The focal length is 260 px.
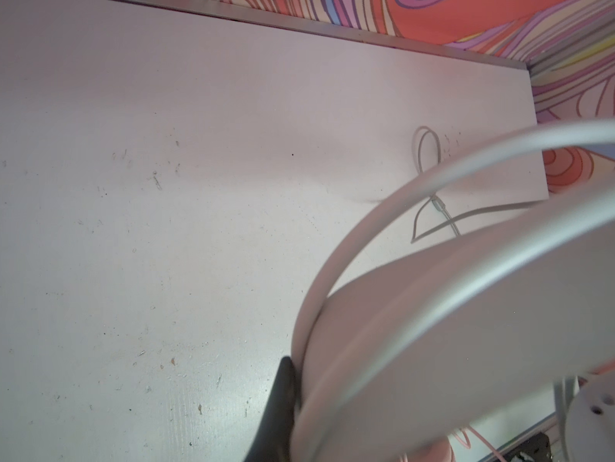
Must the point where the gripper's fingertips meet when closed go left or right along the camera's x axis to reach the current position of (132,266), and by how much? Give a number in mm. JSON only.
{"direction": "left", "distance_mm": 196}

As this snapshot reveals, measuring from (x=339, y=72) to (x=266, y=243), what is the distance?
285mm

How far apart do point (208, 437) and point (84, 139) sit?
35.3 centimetres

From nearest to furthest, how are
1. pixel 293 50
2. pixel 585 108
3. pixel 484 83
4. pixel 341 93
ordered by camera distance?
pixel 293 50 < pixel 341 93 < pixel 484 83 < pixel 585 108

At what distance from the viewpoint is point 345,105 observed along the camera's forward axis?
416 millimetres

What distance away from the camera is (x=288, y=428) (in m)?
0.064

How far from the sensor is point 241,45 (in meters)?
0.356

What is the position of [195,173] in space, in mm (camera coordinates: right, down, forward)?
(-143, -68, 322)

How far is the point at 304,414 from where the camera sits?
0.065 meters

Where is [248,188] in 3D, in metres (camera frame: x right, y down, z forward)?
(-0.081, -0.054, 0.347)

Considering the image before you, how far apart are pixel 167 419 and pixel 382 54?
1.938 feet

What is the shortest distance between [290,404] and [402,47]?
58.6 centimetres

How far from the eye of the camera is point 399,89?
0.462 m

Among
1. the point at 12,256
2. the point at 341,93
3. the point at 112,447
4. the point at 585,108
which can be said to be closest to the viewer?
the point at 12,256

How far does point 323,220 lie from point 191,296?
20.2 cm

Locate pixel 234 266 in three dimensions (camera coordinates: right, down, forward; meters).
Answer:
(-0.095, 0.043, 0.333)

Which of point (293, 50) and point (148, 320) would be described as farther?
point (293, 50)

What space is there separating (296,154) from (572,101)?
68.8cm

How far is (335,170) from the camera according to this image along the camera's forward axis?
401 mm

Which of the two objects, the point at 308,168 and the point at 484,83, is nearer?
the point at 308,168

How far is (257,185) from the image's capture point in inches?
13.85

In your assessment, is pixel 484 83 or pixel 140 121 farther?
pixel 484 83

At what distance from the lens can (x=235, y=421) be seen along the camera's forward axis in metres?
0.322

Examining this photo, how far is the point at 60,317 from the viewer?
0.262m

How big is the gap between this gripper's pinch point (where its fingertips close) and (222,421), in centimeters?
29.6

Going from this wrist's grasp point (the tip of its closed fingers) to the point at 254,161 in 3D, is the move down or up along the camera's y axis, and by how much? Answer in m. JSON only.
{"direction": "up", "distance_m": 0.139}

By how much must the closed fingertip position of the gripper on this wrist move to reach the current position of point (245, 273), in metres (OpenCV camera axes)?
(-0.078, 0.002, 0.243)
